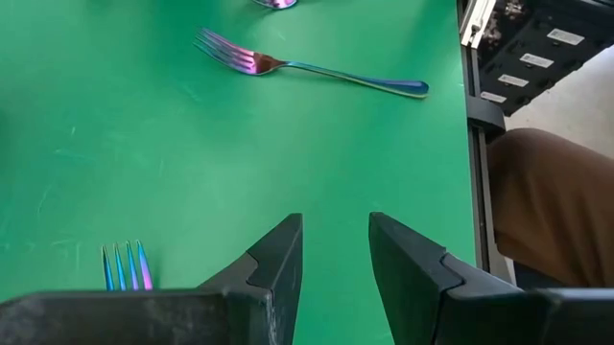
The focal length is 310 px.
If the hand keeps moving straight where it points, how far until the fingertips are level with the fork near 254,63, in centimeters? Still 18.1 centimeters.
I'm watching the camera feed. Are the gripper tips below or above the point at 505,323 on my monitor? In the photo, the gripper tips are above the point at 505,323.
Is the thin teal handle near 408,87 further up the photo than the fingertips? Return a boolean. True.
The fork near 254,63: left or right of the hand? I'm going with left.
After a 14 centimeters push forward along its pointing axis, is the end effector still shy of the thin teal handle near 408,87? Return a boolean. True
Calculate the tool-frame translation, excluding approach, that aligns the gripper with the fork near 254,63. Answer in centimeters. The sideways and vertical offset from the gripper's axis to the fork near 254,63 is 5.7 centimeters to the left and 5.5 centimeters up.
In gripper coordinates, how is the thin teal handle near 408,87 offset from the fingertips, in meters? The gripper should go 0.079 meters to the right, 0.034 meters up and 0.198 meters forward.
